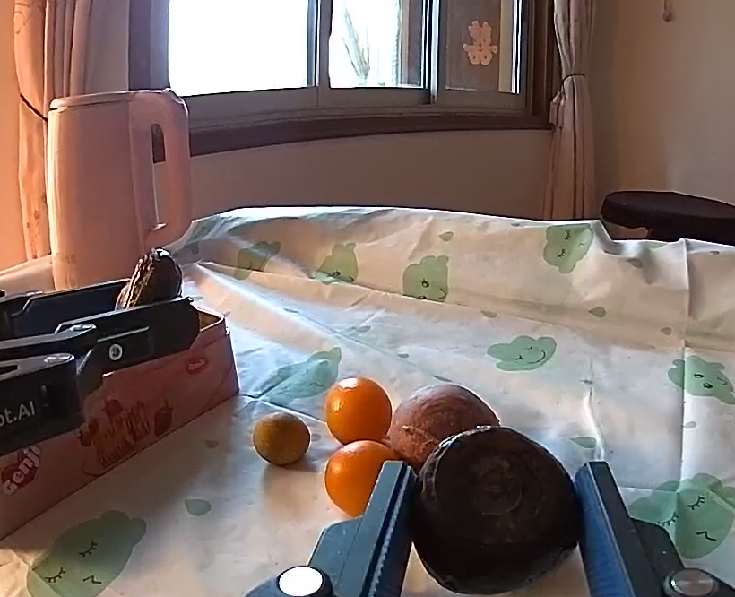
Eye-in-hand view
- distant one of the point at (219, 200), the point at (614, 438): the point at (219, 200)
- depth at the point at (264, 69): 1.5 m
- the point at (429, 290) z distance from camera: 0.5 m
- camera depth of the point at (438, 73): 1.9 m
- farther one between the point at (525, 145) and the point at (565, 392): the point at (525, 145)
